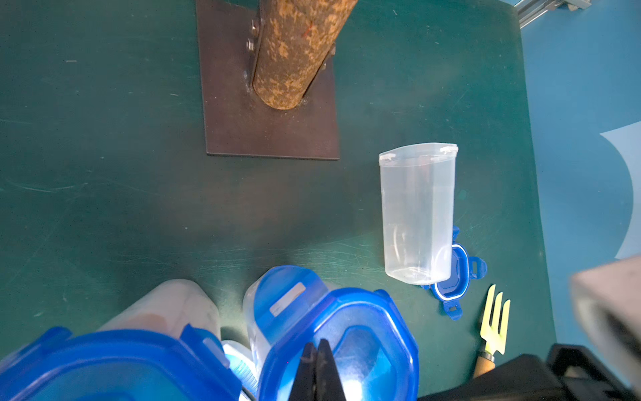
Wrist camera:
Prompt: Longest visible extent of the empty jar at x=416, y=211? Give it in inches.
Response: 5 in

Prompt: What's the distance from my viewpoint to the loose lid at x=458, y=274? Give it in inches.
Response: 14 in

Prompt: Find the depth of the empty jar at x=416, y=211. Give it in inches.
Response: 9 in

